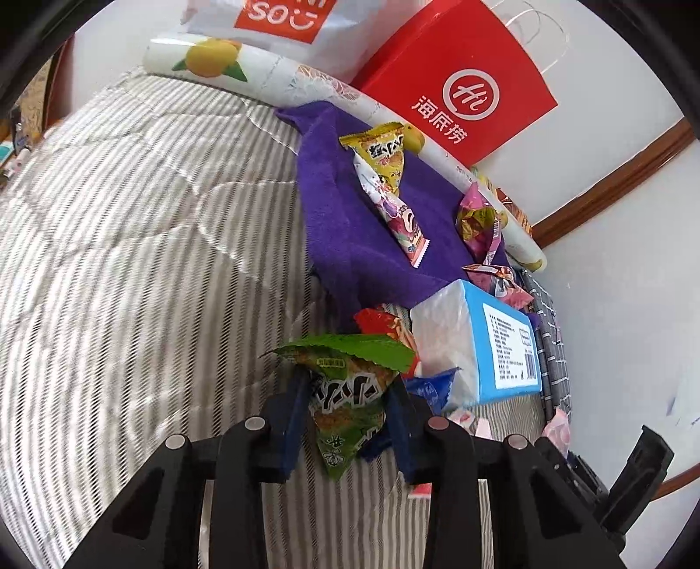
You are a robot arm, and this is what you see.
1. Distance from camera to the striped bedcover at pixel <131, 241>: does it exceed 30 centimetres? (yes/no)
no
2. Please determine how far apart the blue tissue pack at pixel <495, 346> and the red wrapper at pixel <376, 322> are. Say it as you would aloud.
nine centimetres
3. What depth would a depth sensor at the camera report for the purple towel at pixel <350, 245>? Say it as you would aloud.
fifteen centimetres
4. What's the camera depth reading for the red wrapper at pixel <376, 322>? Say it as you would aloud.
sixteen centimetres
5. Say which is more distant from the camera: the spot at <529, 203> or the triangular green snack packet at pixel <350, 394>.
the spot at <529, 203>
